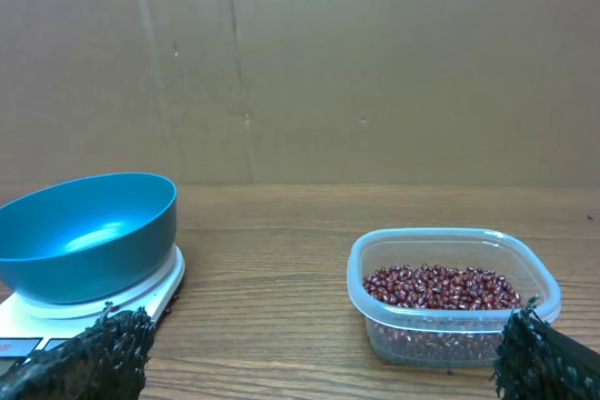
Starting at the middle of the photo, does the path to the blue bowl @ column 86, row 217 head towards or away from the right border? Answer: away from
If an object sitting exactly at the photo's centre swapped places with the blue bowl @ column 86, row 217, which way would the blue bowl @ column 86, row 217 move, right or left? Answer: right
